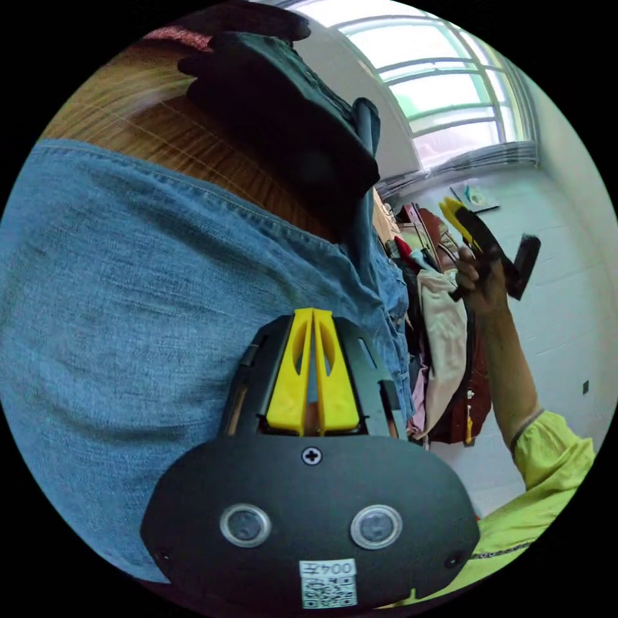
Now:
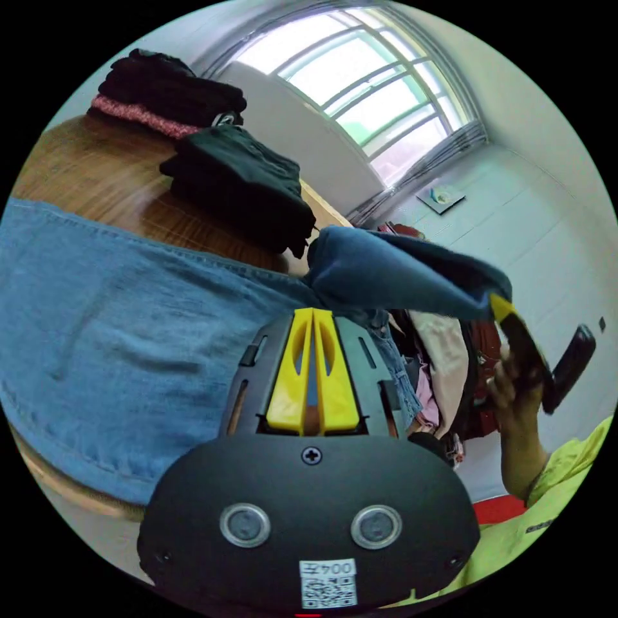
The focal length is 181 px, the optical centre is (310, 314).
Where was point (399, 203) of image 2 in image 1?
[431, 188]
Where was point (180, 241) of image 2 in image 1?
[177, 158]
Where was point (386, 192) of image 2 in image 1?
[421, 173]
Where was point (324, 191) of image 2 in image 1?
hidden
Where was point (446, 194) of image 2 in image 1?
[481, 196]
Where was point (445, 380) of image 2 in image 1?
[440, 387]
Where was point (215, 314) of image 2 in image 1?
[218, 298]
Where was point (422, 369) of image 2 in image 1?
[422, 371]
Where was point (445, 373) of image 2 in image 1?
[442, 380]
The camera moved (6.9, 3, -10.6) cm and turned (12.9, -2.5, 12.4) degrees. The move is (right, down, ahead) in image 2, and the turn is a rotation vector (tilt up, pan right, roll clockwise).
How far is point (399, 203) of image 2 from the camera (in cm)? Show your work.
Same point in image 1: (431, 188)
Lens distortion: too large to triangulate
Depth by eye ≈ 266.3 cm
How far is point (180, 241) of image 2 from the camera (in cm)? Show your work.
Same point in image 1: (177, 158)
Lens distortion: too large to triangulate
Depth by eye ≈ 25.5 cm
